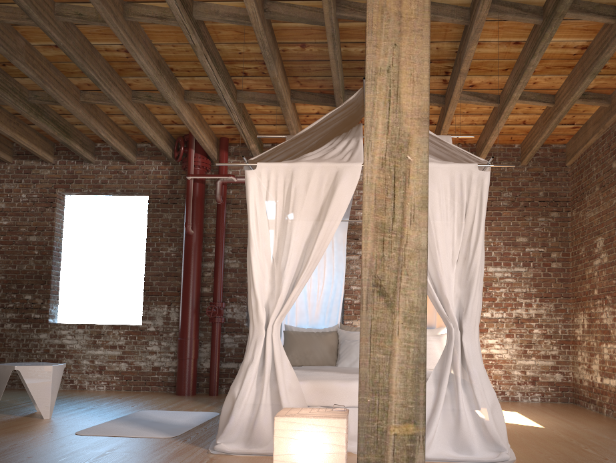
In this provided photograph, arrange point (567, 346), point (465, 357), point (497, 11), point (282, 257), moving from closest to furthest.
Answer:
1. point (465, 357)
2. point (282, 257)
3. point (497, 11)
4. point (567, 346)

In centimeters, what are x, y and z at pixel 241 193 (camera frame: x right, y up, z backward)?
(-90, 51, -810)

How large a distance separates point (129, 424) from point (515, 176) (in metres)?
5.59

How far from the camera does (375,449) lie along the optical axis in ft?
7.89

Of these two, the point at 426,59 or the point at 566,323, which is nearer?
the point at 426,59

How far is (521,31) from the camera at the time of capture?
5.25 m

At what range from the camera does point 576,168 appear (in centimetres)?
743

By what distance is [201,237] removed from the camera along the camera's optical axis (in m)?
7.83

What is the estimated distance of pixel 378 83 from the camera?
2672mm

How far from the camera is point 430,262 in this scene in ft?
13.9

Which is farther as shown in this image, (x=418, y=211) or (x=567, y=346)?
(x=567, y=346)

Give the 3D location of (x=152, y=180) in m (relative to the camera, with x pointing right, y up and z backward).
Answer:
(-2.13, 0.68, -8.26)

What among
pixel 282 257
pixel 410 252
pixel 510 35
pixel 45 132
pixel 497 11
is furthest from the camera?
pixel 45 132

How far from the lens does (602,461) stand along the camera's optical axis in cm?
388

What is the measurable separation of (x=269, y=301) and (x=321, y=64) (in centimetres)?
274

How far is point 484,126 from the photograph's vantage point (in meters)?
7.26

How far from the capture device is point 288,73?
244 inches

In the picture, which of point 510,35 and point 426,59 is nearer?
point 426,59

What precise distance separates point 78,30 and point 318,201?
2.91 m

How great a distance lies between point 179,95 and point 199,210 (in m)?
1.79

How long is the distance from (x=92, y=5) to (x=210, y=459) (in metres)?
3.84

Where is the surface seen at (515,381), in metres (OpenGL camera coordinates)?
(2.67, -1.92, -7.29)

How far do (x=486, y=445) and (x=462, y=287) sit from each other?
43.9 inches
